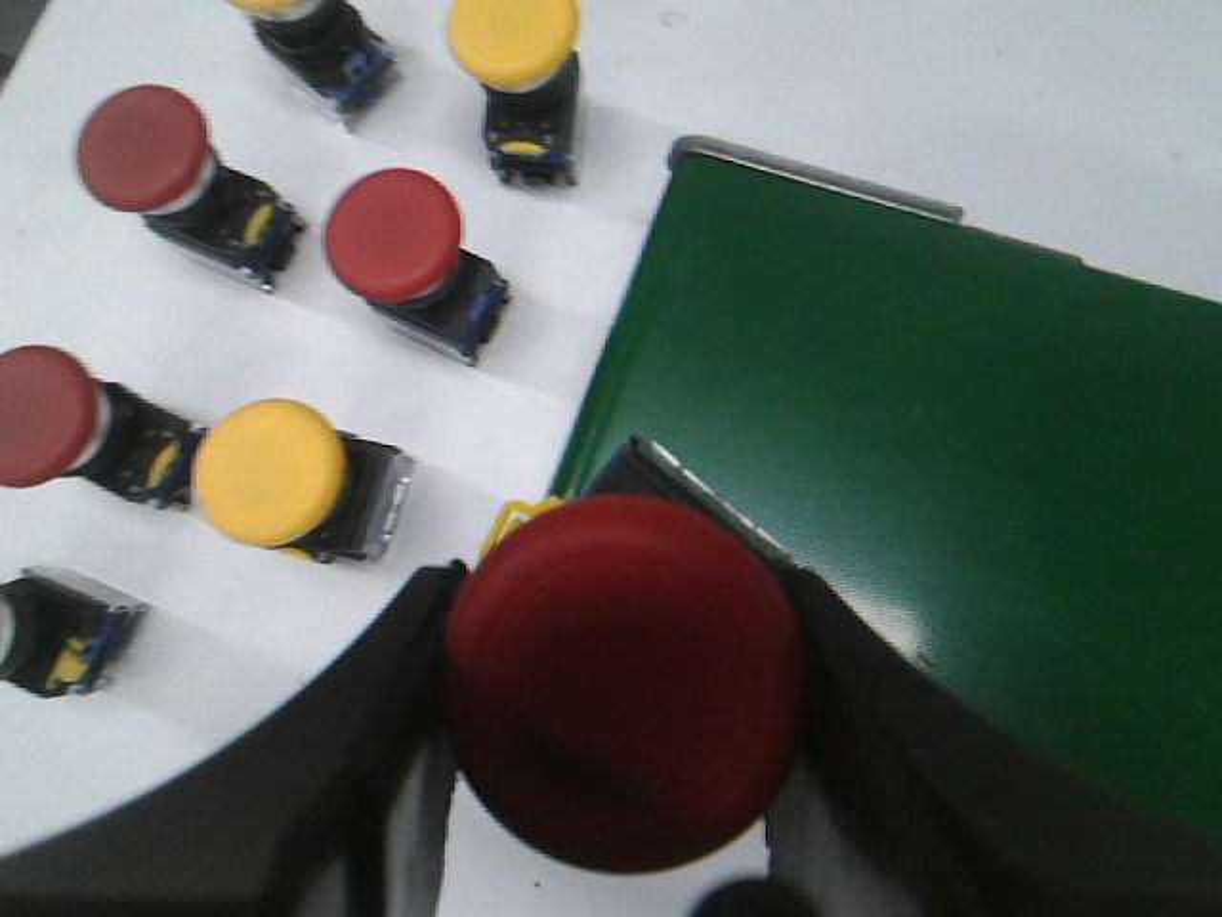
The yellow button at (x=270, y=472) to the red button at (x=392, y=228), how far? Straight line: 0.072 m.
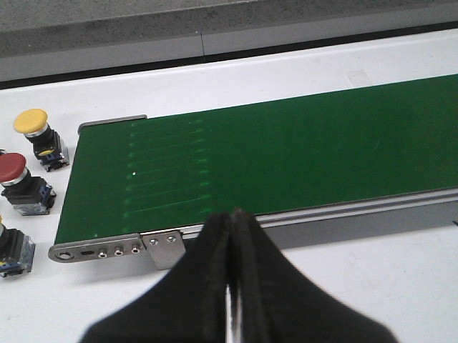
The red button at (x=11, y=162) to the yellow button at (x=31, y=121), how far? Straight line: 0.063 m.
